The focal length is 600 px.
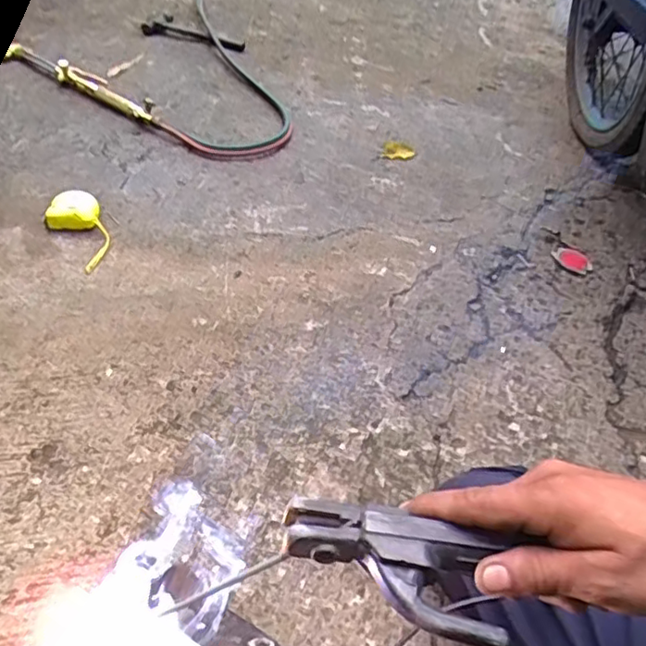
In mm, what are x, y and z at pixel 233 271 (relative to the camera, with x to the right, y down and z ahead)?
(-162, -93, 1087)

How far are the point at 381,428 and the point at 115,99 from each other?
1083mm

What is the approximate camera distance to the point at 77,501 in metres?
0.740

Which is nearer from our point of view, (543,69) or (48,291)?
(48,291)

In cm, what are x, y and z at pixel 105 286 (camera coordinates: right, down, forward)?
(-37.4, -6.3, 103.2)

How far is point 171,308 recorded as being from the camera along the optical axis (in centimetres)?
101.0

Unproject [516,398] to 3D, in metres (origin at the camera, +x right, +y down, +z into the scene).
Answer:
(0.298, 0.116, 0.924)

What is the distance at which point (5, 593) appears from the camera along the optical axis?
66.6cm

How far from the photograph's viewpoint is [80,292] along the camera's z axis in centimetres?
101.3

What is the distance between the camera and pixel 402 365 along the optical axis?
0.943 meters

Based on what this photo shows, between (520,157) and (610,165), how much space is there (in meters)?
0.216

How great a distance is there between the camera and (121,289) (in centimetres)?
103.1

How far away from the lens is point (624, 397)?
3.165 feet

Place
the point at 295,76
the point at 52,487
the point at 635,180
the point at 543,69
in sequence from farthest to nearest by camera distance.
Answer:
1. the point at 543,69
2. the point at 295,76
3. the point at 635,180
4. the point at 52,487

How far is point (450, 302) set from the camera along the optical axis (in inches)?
42.07

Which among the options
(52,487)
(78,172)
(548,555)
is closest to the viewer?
(548,555)

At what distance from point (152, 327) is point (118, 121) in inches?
27.59

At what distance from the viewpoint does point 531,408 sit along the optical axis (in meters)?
0.917

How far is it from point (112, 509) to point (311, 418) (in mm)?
285

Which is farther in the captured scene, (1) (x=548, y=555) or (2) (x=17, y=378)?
(2) (x=17, y=378)

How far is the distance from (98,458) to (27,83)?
1.195 m

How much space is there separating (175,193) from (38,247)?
0.292 metres

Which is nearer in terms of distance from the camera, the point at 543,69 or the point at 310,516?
the point at 310,516
